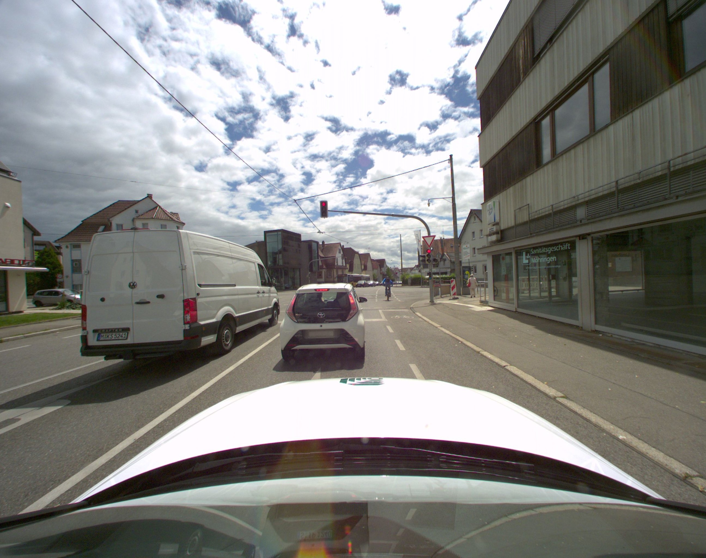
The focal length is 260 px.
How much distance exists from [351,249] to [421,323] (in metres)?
71.3

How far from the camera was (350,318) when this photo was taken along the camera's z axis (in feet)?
16.5

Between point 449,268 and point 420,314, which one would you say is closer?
point 420,314

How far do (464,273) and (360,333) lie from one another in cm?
2157

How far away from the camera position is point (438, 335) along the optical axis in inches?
282

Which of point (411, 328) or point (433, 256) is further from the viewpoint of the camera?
point (433, 256)

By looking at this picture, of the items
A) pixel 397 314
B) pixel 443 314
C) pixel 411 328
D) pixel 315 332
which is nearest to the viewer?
pixel 315 332

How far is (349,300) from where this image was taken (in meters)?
5.05

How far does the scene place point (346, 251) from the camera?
79619 millimetres

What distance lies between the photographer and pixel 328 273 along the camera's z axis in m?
62.9

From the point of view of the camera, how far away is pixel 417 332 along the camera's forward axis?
302 inches

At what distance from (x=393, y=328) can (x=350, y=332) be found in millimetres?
3523

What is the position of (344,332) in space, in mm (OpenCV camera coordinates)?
(-248, 1006, 4885)

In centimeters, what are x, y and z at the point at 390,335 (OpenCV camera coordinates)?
(87, 155, 711)

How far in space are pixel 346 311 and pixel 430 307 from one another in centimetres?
897

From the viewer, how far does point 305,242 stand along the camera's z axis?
52329 millimetres

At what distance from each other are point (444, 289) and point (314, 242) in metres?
36.3

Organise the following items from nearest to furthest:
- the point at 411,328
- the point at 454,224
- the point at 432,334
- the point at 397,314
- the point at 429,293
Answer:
1. the point at 432,334
2. the point at 411,328
3. the point at 397,314
4. the point at 454,224
5. the point at 429,293

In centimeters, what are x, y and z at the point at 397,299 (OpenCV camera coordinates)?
(294, 164, 1971)

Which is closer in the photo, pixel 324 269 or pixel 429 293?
pixel 429 293

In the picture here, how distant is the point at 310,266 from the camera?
2055 inches

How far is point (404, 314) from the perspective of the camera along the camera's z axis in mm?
11364

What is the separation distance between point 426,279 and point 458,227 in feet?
75.9
